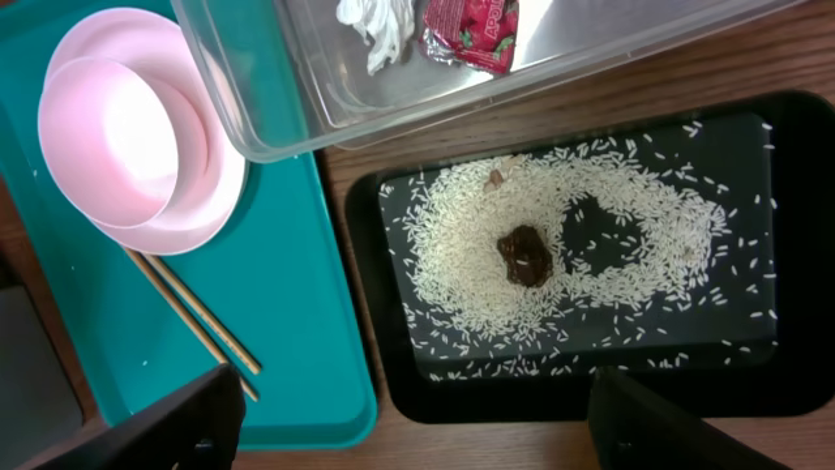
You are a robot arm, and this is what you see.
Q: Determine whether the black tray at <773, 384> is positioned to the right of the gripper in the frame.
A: yep
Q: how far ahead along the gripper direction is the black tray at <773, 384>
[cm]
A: 13.7 cm
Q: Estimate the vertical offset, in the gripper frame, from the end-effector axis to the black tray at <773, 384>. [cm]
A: 13.1 cm down
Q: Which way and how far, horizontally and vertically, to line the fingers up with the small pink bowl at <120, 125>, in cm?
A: 24.3 cm left, then 0.8 cm up
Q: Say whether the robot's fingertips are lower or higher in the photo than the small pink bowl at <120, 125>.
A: lower
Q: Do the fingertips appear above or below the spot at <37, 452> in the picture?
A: above
